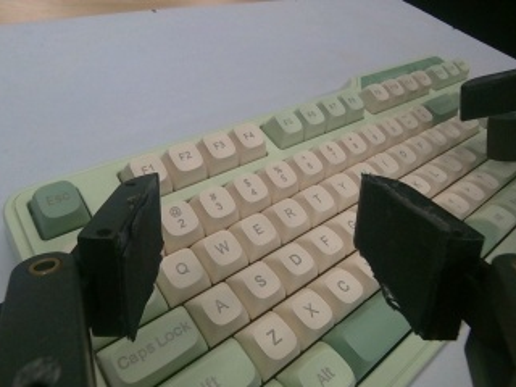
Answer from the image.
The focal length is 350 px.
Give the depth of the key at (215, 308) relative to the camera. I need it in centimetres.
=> Depth: 12.3 cm.
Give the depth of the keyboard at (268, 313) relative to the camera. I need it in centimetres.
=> Depth: 12.8 cm.
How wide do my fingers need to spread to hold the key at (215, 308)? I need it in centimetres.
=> About 1.8 cm.
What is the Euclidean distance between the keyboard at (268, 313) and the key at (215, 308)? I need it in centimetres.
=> About 2.1 cm apart.
